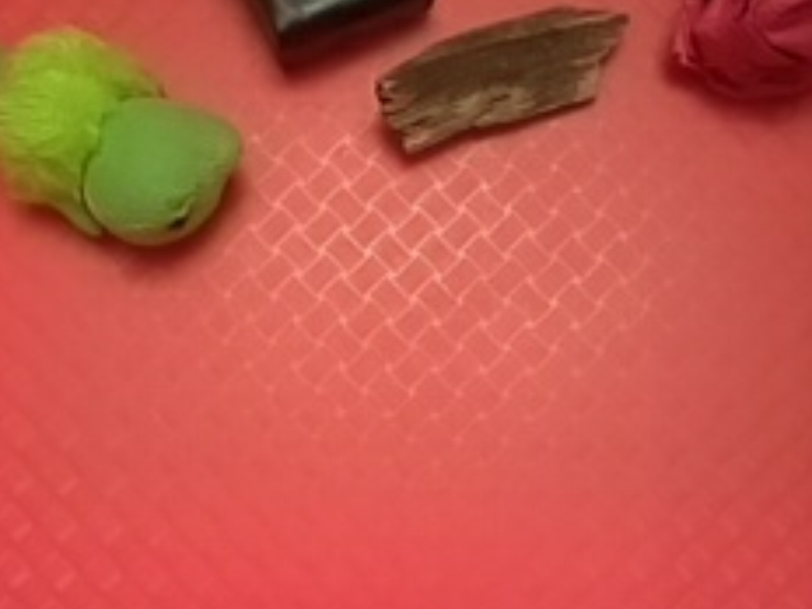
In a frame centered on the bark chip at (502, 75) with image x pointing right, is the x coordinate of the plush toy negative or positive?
negative
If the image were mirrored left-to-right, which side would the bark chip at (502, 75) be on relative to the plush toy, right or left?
left
